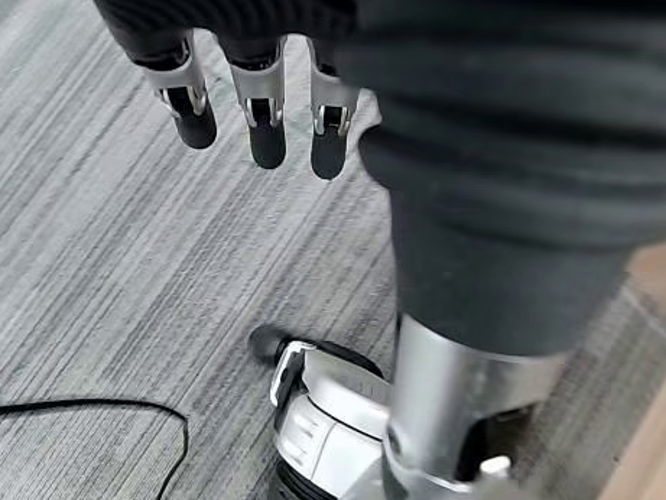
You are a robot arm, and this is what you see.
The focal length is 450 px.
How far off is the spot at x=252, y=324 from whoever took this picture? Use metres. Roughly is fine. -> About 0.60 m.
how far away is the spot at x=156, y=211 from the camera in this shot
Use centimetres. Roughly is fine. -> About 63 cm.
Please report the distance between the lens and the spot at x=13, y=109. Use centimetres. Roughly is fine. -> Somewhere near 66 cm.
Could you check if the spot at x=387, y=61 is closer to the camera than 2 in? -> no
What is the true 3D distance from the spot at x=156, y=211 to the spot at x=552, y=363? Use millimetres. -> Just about 625 mm.
